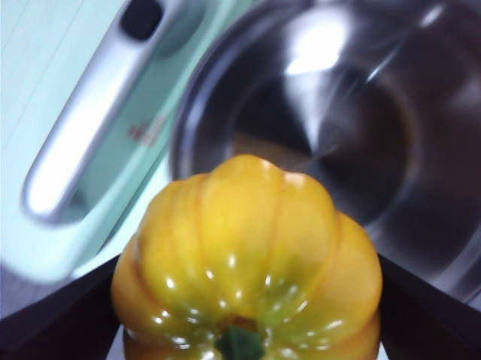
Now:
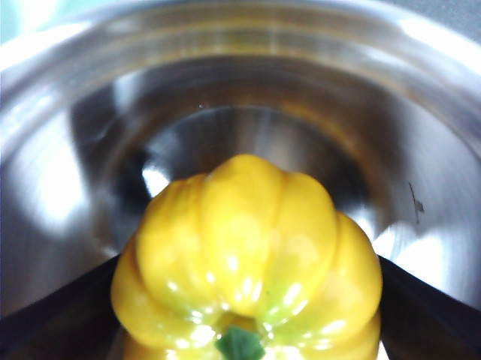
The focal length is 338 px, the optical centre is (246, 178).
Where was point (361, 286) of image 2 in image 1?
moved
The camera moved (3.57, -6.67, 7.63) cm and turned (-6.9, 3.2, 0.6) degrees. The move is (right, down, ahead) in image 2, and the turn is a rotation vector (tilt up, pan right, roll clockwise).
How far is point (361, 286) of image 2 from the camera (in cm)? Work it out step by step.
Match in image 1: it moved, so can't triangulate
Estimated depth ≈ 8.4 cm
